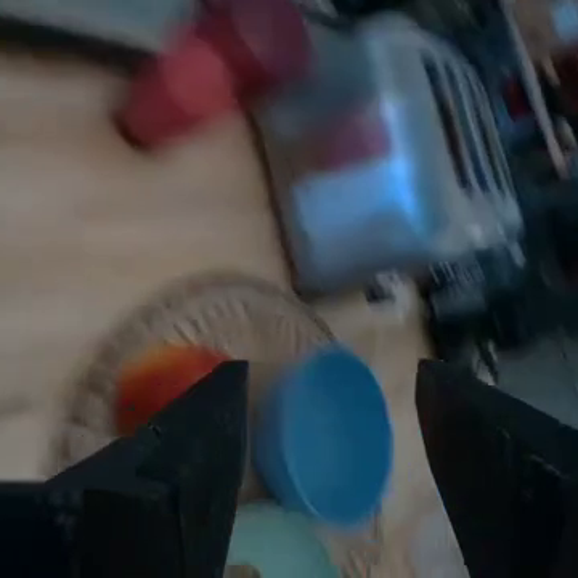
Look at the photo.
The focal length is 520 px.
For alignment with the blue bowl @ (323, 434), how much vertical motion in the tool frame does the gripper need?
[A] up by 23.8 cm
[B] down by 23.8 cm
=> [B]
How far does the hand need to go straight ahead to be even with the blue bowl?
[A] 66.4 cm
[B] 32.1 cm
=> [B]
